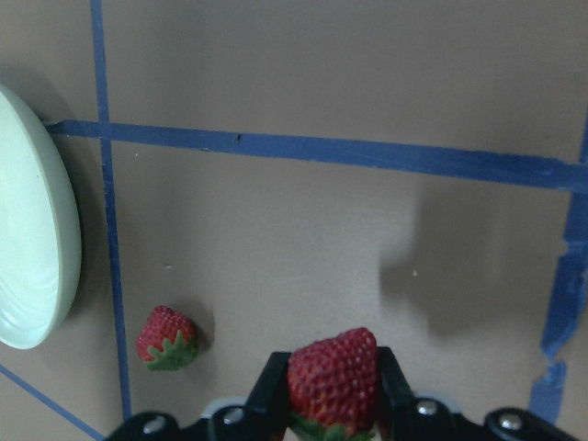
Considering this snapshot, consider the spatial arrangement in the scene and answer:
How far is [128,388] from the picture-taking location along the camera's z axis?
290 mm

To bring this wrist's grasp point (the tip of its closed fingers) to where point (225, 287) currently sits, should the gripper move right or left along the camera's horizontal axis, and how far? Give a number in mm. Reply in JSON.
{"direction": "left", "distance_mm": 49}

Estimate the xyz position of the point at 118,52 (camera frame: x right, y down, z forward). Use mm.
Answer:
(-96, -92, 231)

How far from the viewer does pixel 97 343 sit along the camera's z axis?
0.982 feet

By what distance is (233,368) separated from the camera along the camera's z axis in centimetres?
23.2

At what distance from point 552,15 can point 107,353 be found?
30.8 cm

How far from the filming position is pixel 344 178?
0.17 metres

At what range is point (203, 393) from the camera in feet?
0.82

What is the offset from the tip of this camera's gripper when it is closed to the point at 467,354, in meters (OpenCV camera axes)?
(0.053, -0.008, 0.001)

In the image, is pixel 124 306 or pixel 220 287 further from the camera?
pixel 124 306

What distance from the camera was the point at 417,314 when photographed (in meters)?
0.17

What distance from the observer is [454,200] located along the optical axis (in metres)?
0.15

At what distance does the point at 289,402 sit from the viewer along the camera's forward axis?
0.13 metres

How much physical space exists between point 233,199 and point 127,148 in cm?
8.0

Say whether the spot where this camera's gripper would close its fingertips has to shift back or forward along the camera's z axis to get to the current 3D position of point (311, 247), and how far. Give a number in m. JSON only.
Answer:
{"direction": "forward", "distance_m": 0.028}

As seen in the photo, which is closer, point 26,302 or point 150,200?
point 150,200

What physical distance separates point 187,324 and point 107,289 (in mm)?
79

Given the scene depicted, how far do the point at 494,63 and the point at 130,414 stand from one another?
11.89 inches

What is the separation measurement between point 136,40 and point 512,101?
0.18 m

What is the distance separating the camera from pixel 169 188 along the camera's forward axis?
230 mm

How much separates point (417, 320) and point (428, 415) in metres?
0.06

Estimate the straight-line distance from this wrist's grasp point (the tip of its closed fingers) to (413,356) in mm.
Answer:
38

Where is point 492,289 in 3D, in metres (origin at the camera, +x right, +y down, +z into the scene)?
(0.070, 0.024, 0.151)

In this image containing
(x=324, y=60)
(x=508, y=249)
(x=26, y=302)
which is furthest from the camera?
(x=26, y=302)

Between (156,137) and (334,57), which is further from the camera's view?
(156,137)

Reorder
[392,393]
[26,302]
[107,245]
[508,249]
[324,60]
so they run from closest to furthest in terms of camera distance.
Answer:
[392,393]
[508,249]
[324,60]
[107,245]
[26,302]

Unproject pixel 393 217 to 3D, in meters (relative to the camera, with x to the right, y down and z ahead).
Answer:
(0.038, -0.002, 0.166)
